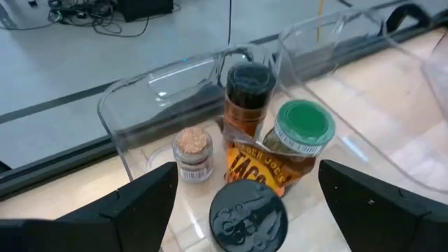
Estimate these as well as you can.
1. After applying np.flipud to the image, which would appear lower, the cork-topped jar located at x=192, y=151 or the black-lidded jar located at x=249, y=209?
the cork-topped jar
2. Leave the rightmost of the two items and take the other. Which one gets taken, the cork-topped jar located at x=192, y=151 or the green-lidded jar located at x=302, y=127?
the cork-topped jar
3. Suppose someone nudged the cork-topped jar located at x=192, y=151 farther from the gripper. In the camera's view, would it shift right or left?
left
